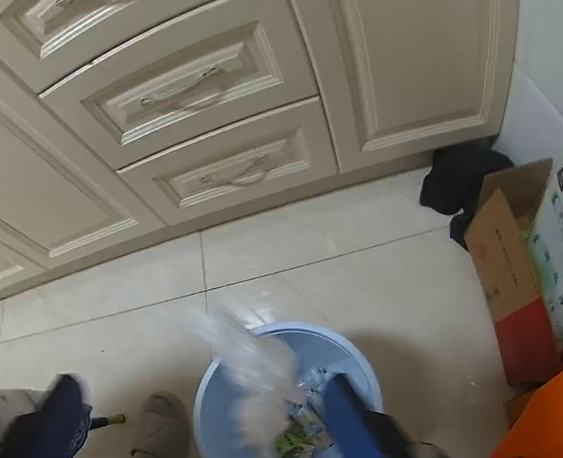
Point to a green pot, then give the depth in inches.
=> not found
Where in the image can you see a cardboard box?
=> (506, 270)
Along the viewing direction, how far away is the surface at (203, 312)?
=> 29.9 inches
